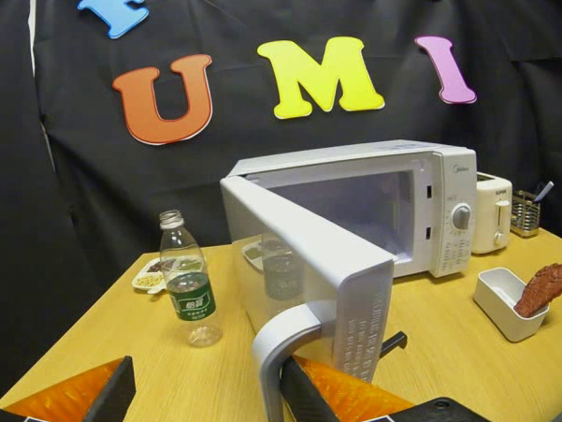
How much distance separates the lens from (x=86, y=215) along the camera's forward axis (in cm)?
79.1

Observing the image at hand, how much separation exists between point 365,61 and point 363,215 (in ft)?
1.931

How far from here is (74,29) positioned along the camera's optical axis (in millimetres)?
639

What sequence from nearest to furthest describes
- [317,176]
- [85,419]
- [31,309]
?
[85,419] < [317,176] < [31,309]

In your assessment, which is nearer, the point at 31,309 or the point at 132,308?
the point at 132,308

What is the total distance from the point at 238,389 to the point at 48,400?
10.92 inches

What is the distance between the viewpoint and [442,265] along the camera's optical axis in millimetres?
461

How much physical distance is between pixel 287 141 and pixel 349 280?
781mm

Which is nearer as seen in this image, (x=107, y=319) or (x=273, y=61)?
(x=107, y=319)

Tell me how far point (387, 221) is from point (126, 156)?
720mm

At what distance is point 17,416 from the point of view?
0.043 m

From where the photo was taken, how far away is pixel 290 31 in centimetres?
78.0

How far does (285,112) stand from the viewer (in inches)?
32.86

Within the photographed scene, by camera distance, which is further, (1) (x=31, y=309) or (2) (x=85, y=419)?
(1) (x=31, y=309)

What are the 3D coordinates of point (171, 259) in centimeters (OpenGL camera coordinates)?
(-13.6, -6.9, -35.0)

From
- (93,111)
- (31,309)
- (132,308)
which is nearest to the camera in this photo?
(132,308)

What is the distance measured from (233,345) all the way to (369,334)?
30.9 centimetres

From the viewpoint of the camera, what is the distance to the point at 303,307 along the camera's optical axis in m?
0.145

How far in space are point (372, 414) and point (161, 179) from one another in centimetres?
84.4

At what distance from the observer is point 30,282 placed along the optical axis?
596 millimetres

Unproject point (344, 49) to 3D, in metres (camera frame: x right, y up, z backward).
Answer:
(0.232, 0.576, -0.809)

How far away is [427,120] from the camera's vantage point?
85.0 centimetres

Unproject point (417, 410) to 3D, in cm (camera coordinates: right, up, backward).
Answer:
(5.3, -7.4, -7.3)
